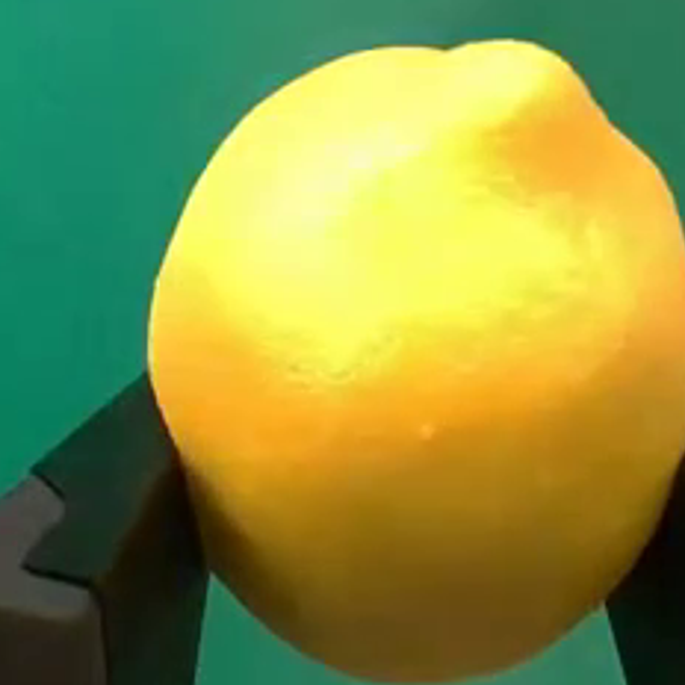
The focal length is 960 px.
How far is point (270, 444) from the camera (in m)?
0.075
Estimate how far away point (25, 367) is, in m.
0.344
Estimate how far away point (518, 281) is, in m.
0.072
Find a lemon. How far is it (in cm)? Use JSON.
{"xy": [426, 352], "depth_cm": 7.0}
